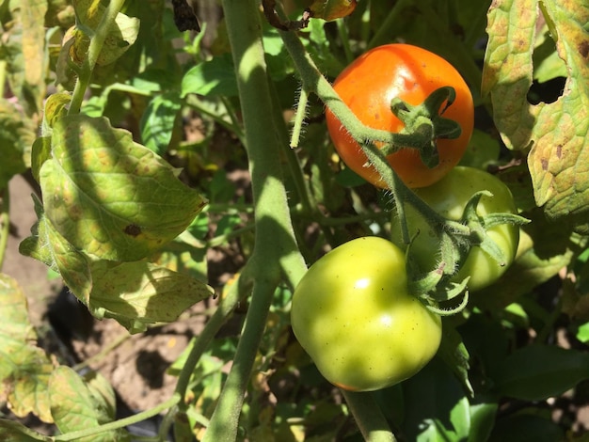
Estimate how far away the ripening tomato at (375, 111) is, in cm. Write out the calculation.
Edges: (325, 115), (474, 115)
True size ≈ 6.2 cm
Size in pixels = 474 - 325 = 149 px
Focal length ≈ 600 px
Depth = focal length * true size / size in pixels = 600 * 6.2 / 149 = 25.0 cm
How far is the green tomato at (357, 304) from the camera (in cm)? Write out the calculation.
Edges: (327, 253), (400, 382)
True size ≈ 5.7 cm
Size in pixels = sqrt((400 - 327)^2 + (382 - 253)^2) = 148 px
Depth = focal length * true size / size in pixels = 600 * 5.7 / 148 = 23.1 cm
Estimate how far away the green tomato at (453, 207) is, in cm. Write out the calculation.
Edges: (415, 190), (501, 276)
True size ≈ 5.3 cm
Size in pixels = sqrt((501 - 415)^2 + (276 - 190)^2) = 122 px
Depth = focal length * true size / size in pixels = 600 * 5.3 / 122 = 26.1 cm
